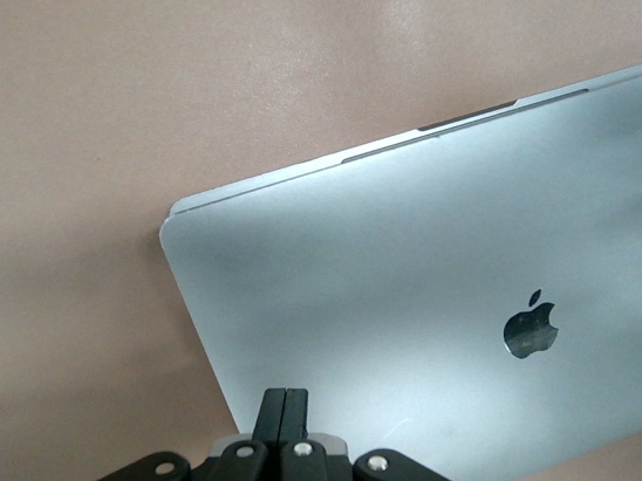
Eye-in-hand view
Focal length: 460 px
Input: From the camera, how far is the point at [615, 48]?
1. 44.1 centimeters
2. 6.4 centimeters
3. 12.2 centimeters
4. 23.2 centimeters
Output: 4
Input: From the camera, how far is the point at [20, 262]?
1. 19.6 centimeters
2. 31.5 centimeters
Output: 1
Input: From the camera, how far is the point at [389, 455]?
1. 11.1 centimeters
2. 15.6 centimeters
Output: 1
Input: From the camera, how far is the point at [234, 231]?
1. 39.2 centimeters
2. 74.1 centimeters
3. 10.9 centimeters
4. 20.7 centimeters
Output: 4
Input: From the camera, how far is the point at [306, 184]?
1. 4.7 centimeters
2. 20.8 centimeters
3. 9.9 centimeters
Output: 2
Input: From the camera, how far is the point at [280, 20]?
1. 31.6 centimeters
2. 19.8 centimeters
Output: 2
